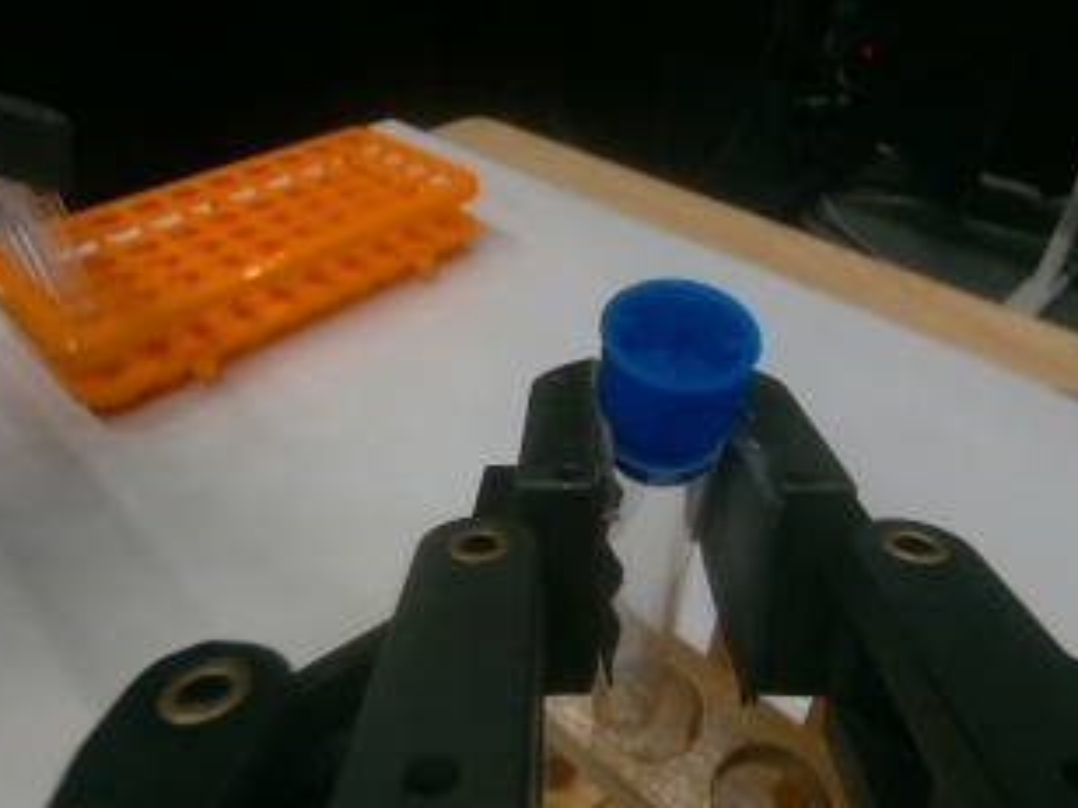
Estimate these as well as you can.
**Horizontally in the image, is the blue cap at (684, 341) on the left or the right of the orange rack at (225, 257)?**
Right

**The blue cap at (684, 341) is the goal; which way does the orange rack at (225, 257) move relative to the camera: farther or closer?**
Closer

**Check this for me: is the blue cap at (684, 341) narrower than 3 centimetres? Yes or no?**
Yes

